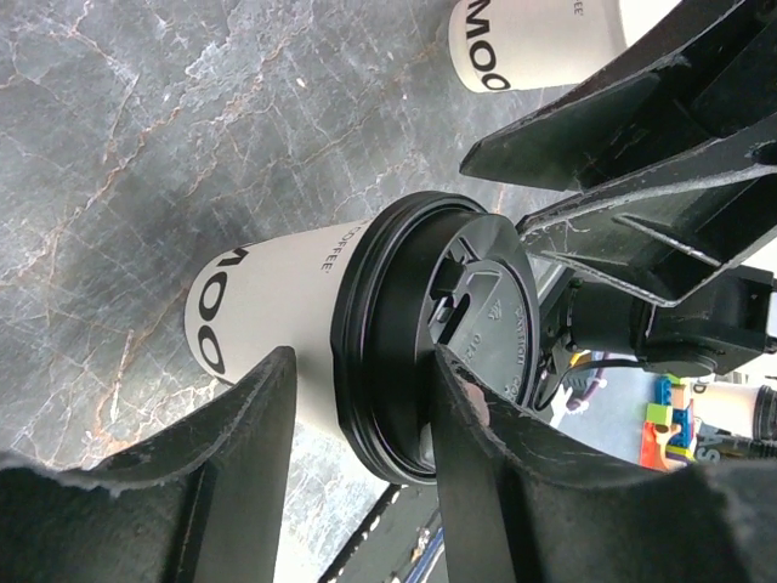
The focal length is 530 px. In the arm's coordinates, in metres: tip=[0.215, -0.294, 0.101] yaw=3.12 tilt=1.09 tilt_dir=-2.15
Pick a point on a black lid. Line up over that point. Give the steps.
Black lid: at (438, 288)
Going straight down, the gripper lands at: (197, 335)
Gap right in the picture ≈ 0.008 m
Gap up in the picture ≈ 0.020 m
Picture right, in the arm's axes = (cos(yaw), sin(yaw)) = (cos(3.12), sin(3.12)) = (-1.000, 0.022)
Picture up, in the arm's axes = (-sin(yaw), cos(yaw)) = (-0.022, -1.000)
Move = gap right × picture right + gap up × picture up = 0.008 × (-1.000, 0.022) + 0.020 × (-0.022, -1.000) = (-0.008, -0.020) m
New position = tip + move = (0.215, -0.294) + (-0.008, -0.020) = (0.207, -0.314) m
Distance to move = √((-0.008)² + (-0.020)²) = 0.022 m
Lined up to begin with (within 0.02 m)? 0.022 ≥ 0.02, so no
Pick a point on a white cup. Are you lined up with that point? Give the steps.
White cup: at (523, 43)
Going straight down, the gripper lands at: (197, 335)
Gap right in the picture ≈ 0.181 m
Gap up in the picture ≈ 0.160 m
Picture right, in the arm's axes = (cos(yaw), sin(yaw)) = (cos(3.12), sin(3.12)) = (-1.000, 0.022)
Picture up, in the arm's axes = (-sin(yaw), cos(yaw)) = (-0.022, -1.000)
Move = gap right × picture right + gap up × picture up = 0.181 × (-1.000, 0.022) + 0.160 × (-0.022, -1.000) = (-0.185, -0.156) m
New position = tip + move = (0.215, -0.294) + (-0.185, -0.156) = (0.030, -0.450) m
Distance to move = √((-0.185)² + (-0.156)²) = 0.242 m
Lined up (within 0.02 m)? 0.242 ≥ 0.02, so no
